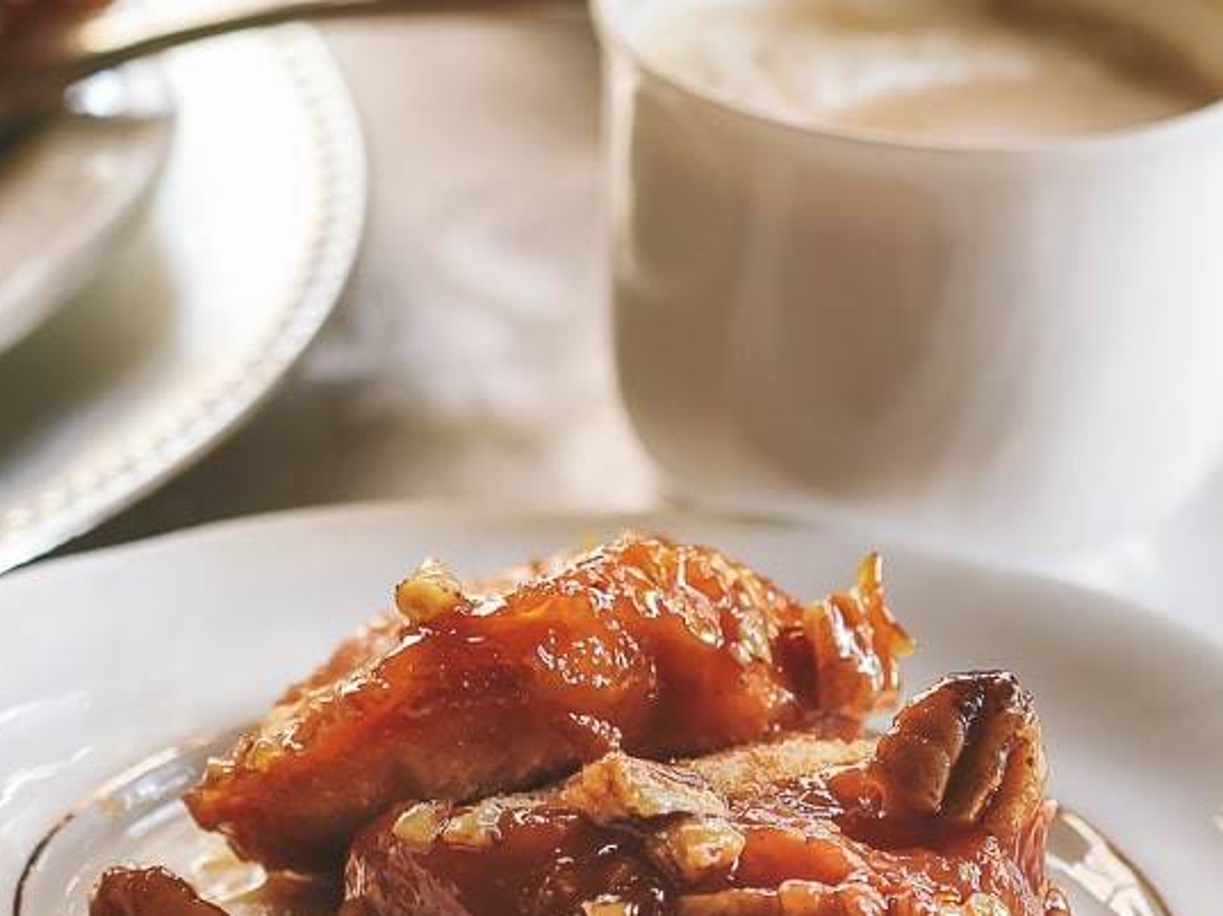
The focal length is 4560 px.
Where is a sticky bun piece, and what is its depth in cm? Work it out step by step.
Position in the image: (543, 689)
Edge pixels: (194, 787), (884, 604)
Apparent span = sqrt((884 - 194)**2 + (787 - 604)**2) = 714 px
True span ~ 8.0 cm
Distance = focal length * true span / apparent span = 4560 * 8.0 / 714 = 51.1 cm
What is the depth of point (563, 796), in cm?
49.9
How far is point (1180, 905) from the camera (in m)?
0.522
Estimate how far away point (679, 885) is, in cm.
49.0
